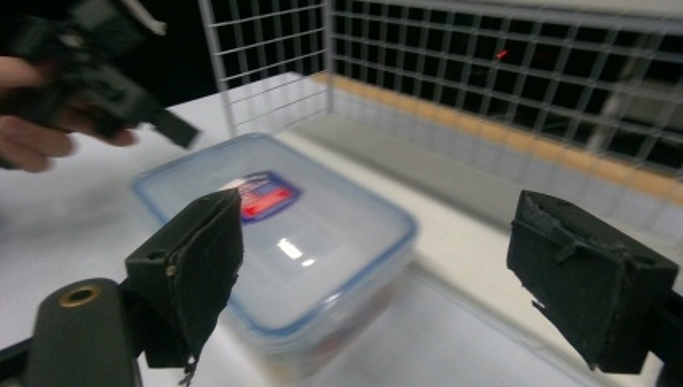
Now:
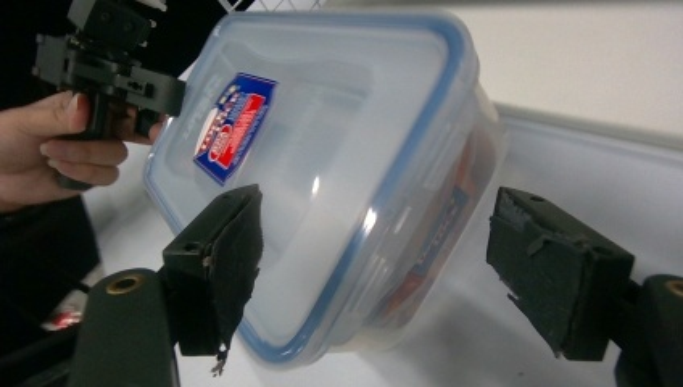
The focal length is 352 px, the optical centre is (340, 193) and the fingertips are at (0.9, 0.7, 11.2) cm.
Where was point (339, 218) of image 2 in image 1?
[319, 285]
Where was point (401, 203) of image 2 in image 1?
[352, 295]
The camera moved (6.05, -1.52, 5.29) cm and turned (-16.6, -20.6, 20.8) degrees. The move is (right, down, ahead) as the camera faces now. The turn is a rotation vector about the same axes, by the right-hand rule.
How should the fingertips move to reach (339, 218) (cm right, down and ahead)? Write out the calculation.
In image 1: (319, 285)
Lens distortion: small
Without the rotation = (319, 285) rotated by (16.6, 20.6, -20.8) degrees = (462, 162)
Shift in x = 462 − 339 = 123 px
Pixels from centre = 462 − 340 = 122 px
Depth = (focal length × move right − pixels from centre × move ahead) ÷ shift = (352 × 6.05 − 122 × 5.29) ÷ 123 = (2129.6 − 645.38) ÷ 123 = 1484.22 ÷ 123 = 12.1 cm
Right of the camera = (x − centre x) × depth ÷ focal length = (339 − 340) × 12.1 ÷ 352 = 0.0 cm
Down from the camera = (y − centre y) × depth ÷ focal length = (218 − 193) × 12.1 ÷ 352 = 0.9 cm
Offset = (right, down, depth) − fingertips = (0.0, 0.9, 12.1) − (0.9, 0.7, 11.2) = (-0.9, 0.2, 0.9) cm
Would closing now pinch that exact spot? maybe
